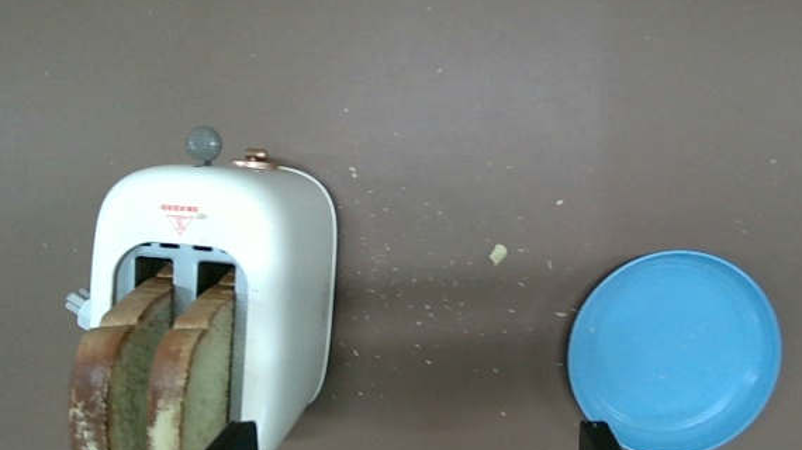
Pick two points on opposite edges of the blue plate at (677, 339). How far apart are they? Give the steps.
Real size ≈ 19.9 cm
Edge pixels: (569, 353), (780, 353)
Apparent size = 780 − 569 = 211 px
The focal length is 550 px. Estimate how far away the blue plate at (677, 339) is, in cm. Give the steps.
Distance = focal length × real size ÷ apparent size = 550 × 19.9 ÷ 211 = 51.9 cm
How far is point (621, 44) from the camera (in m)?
0.501
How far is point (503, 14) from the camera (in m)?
0.497
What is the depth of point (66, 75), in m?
0.498
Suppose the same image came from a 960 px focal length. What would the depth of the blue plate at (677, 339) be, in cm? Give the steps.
Distance = focal length × real size ÷ apparent size = 960 × 19.9 ÷ 211 = 90.5 cm
